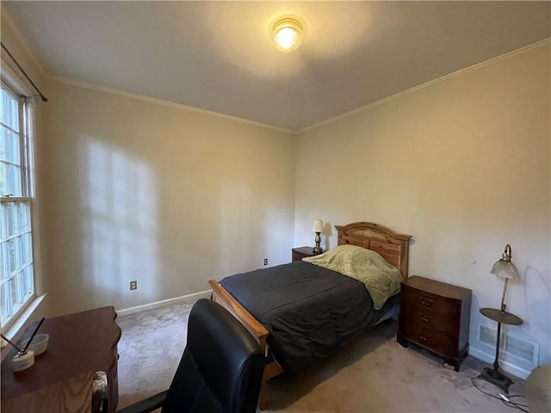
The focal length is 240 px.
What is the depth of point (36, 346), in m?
1.191
